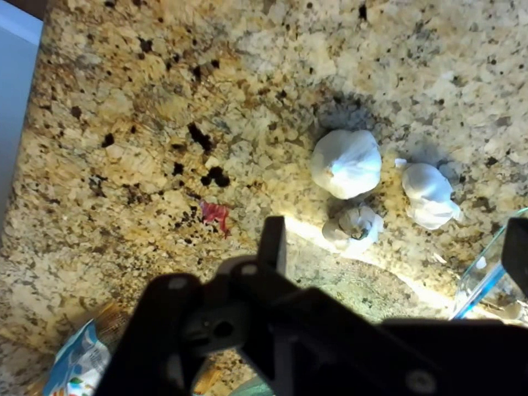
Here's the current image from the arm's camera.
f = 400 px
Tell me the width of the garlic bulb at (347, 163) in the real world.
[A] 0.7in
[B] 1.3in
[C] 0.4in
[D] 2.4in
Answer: D
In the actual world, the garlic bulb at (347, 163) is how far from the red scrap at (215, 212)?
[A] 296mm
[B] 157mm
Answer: B
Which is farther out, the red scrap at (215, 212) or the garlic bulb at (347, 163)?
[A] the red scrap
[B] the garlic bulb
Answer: A
